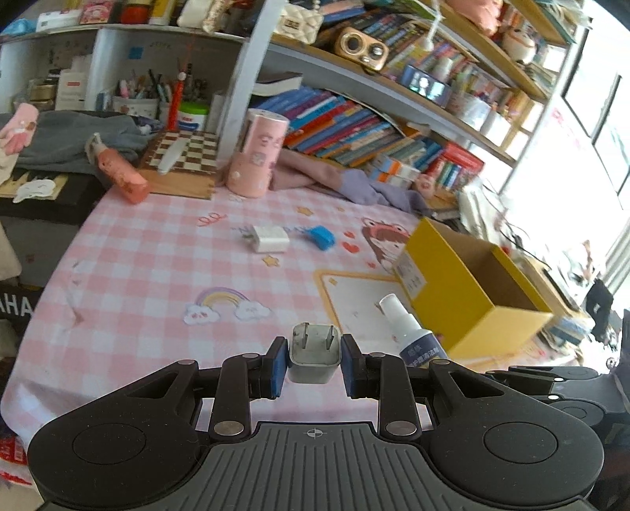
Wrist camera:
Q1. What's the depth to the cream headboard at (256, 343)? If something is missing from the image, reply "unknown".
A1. unknown

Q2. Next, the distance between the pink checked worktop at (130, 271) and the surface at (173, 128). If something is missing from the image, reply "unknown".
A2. Approximately 0.436 m.

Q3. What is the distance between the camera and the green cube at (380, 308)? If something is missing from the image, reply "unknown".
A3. unknown

